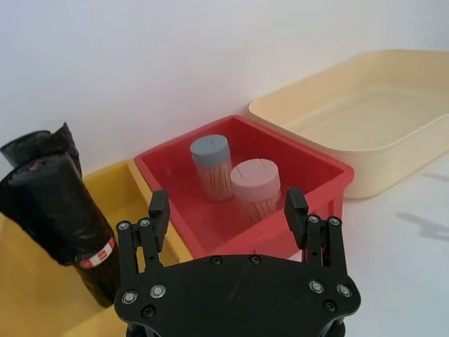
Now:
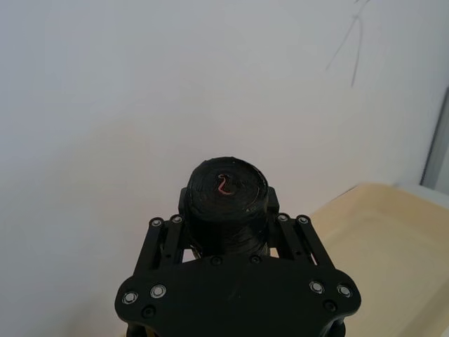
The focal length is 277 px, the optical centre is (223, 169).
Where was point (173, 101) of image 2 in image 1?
out of view
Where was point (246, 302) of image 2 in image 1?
on the gripper
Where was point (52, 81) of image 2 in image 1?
out of view
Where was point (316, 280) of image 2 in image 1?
on the gripper
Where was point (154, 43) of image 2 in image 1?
out of view
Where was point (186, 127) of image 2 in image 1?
out of view
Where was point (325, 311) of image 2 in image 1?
on the gripper
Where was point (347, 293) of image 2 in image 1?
on the gripper
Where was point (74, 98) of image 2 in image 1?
out of view
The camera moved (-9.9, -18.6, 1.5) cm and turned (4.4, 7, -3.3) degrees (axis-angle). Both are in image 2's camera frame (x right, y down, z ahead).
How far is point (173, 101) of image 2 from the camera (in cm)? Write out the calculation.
Same point in image 1: out of view, so can't triangulate
Estimated depth ≈ 29.5 cm
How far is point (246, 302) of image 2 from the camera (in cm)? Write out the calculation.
Same point in image 1: it moves with the camera, so can't triangulate
Estimated depth ≈ 10.1 cm
